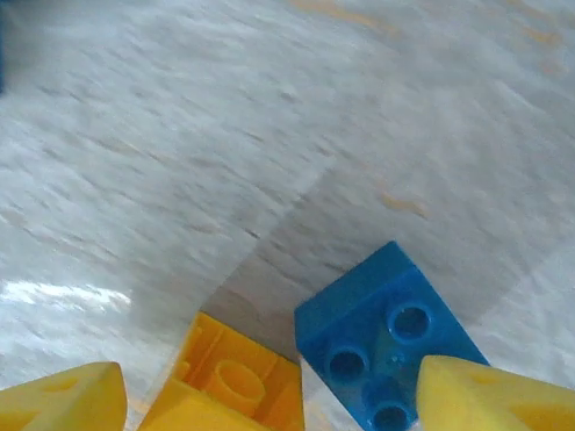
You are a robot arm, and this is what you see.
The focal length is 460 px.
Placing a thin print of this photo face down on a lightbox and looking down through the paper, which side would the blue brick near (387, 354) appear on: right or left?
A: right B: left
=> B
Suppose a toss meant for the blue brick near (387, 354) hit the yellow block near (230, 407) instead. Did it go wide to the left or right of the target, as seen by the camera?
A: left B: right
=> A
